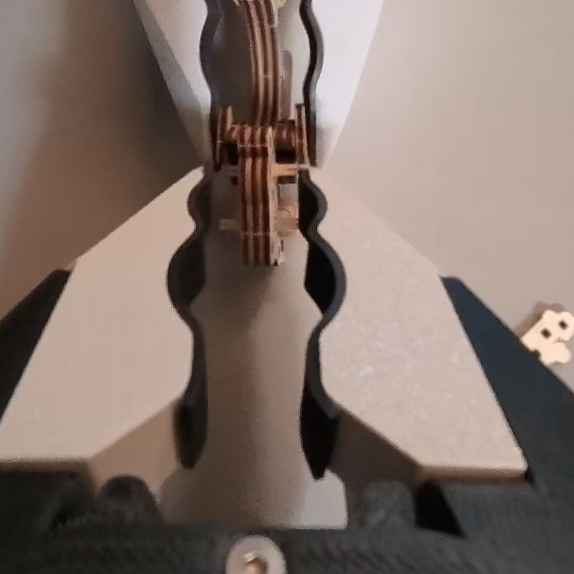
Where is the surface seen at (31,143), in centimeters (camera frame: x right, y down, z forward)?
(-9.7, -5.6, 18.2)

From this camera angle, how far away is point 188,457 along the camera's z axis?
0.08m

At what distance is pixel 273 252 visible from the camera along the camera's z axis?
152mm

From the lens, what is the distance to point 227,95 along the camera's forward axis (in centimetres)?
20.1

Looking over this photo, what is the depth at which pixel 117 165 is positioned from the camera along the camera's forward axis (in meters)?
0.19

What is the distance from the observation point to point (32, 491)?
0.06m

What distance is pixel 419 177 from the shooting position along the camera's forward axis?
0.675ft

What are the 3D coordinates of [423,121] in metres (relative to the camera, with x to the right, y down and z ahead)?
(0.057, -0.072, 0.212)

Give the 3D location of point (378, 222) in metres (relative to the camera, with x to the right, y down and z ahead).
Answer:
(0.019, -0.015, 0.108)

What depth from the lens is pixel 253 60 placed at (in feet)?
0.50

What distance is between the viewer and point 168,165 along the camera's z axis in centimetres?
19.0

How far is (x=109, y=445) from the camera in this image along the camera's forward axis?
0.07 meters
